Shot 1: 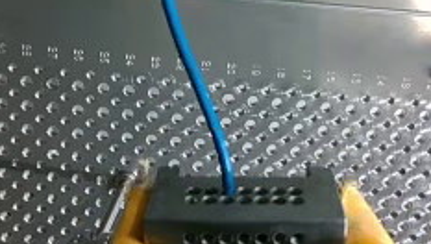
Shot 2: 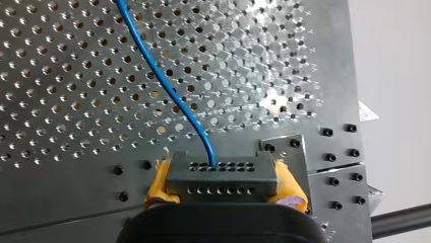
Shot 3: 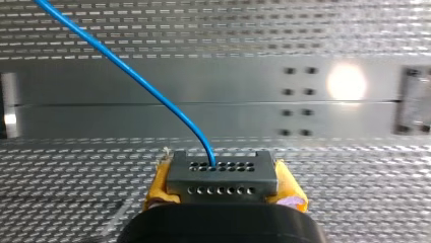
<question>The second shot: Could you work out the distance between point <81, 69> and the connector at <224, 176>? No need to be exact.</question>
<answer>Somewhere around 260mm.</answer>
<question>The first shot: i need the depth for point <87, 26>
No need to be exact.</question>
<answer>Somewhere near 433mm.</answer>
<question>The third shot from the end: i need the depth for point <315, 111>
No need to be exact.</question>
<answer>The camera is 448mm from point <315, 111>.</answer>
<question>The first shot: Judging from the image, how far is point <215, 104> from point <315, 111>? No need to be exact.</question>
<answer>They're about 81mm apart.</answer>
